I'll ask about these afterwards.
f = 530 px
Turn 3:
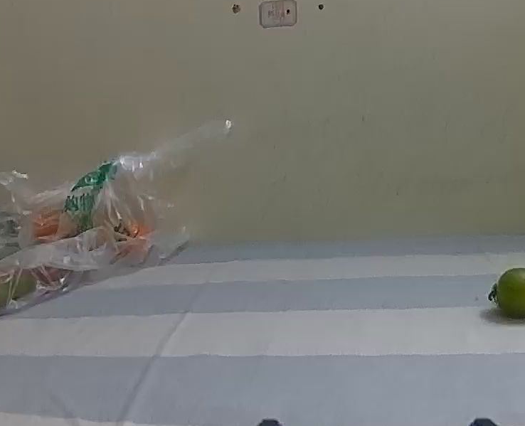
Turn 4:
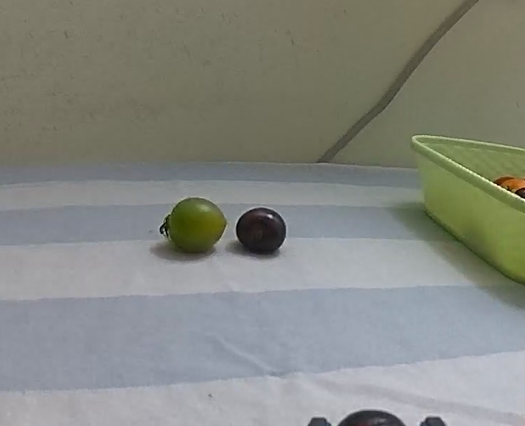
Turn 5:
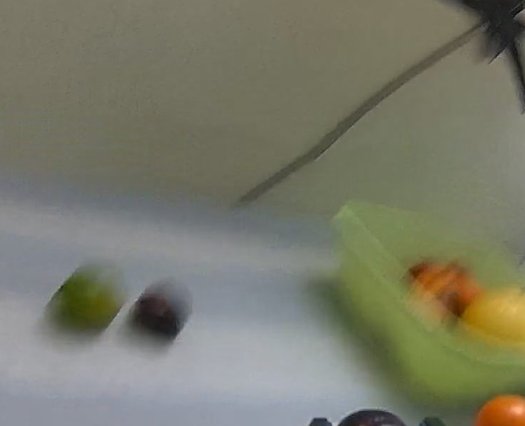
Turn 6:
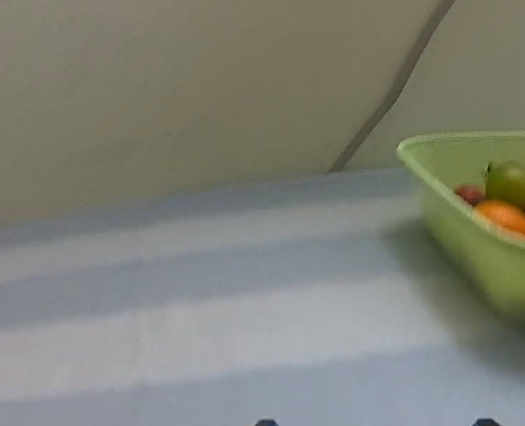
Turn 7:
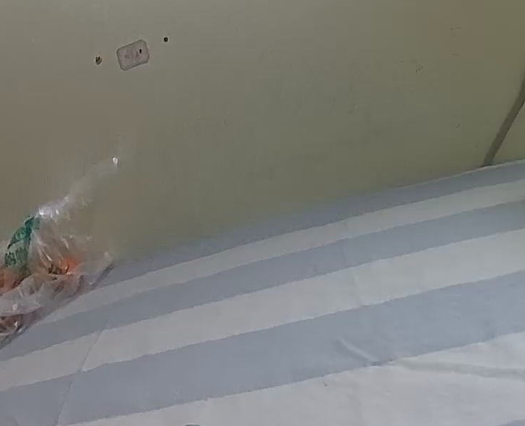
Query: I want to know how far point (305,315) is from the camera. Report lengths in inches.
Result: 13.2
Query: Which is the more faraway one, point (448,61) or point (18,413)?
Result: point (448,61)
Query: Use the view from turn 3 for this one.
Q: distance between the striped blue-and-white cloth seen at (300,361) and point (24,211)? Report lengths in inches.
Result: 13.3
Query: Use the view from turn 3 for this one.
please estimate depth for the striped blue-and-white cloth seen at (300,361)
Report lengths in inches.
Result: 10.6
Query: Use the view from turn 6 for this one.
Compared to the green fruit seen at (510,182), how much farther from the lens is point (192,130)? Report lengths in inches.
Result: 6.7
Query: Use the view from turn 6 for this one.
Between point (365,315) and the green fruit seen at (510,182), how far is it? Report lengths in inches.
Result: 4.2
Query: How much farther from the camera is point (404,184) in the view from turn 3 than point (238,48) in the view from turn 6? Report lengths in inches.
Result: 2.5
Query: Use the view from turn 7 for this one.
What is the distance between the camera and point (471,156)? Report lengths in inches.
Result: 20.7
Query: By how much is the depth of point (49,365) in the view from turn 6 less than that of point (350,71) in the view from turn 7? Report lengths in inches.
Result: 10.7
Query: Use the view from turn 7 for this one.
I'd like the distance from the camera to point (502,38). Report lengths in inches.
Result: 18.8
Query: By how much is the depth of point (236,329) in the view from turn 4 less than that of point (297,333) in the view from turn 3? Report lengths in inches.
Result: 3.0
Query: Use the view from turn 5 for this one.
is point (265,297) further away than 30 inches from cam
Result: no
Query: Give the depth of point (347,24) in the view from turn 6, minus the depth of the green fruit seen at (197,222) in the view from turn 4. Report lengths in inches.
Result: 5.3
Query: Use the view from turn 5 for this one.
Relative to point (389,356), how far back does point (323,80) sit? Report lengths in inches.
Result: 5.9
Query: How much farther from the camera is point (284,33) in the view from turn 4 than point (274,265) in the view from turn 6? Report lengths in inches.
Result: 5.9
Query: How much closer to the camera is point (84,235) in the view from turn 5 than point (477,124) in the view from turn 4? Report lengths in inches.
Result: 8.2
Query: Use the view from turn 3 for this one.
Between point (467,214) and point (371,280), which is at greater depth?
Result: point (467,214)
